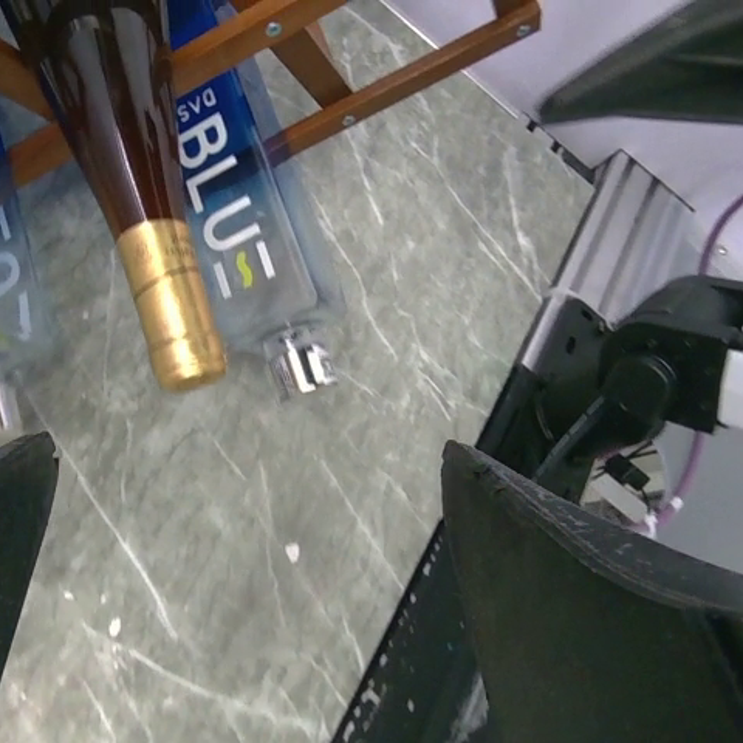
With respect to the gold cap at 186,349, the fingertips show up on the right side of the frame.
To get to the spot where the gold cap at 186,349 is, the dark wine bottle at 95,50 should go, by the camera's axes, 0.037 metres to the right, 0.116 metres down and 0.008 metres back.
